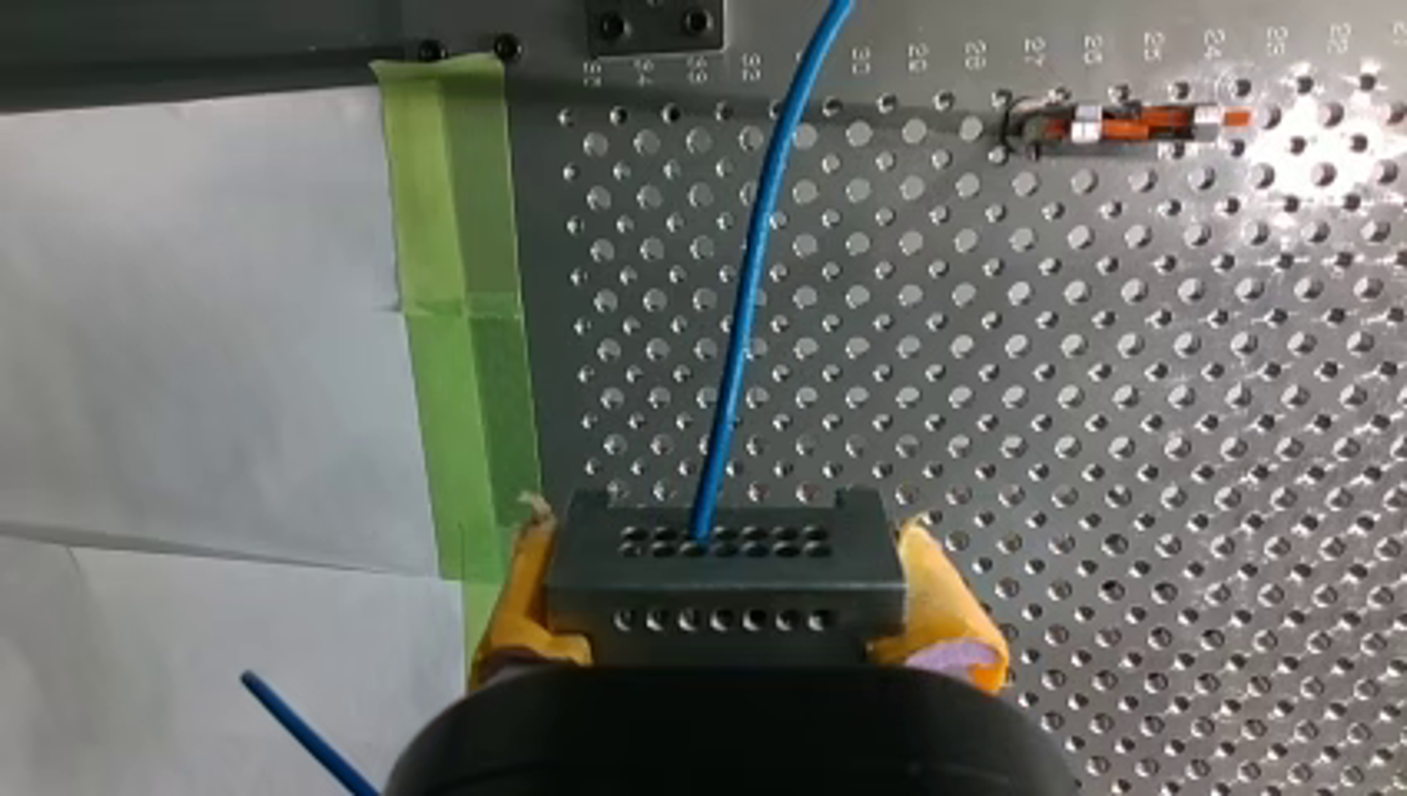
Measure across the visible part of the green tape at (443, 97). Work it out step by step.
Real size ~ 5.0 cm
Edges: (411, 357), (527, 345)
Apparent size = sqrt((527 - 411)**2 + (357 - 345)**2) = 117 px
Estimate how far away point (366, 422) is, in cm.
42.9
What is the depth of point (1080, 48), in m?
0.35
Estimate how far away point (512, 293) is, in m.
0.40
